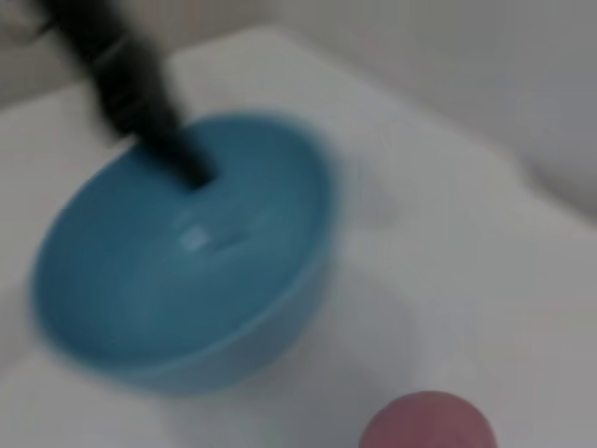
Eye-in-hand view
Has the surface at (547, 148) got more than 700 mm of space between it and the camera? Return JSON. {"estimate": false}
Has the surface at (32, 182) got more than 900 mm of space between it and the camera? Return JSON. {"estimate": false}
Has the surface at (299, 361) got more than 510 mm of space between it and the camera? Return JSON. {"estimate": false}
Has the surface at (233, 70) got more than 400 mm of space between it and the camera? Return JSON. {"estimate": true}
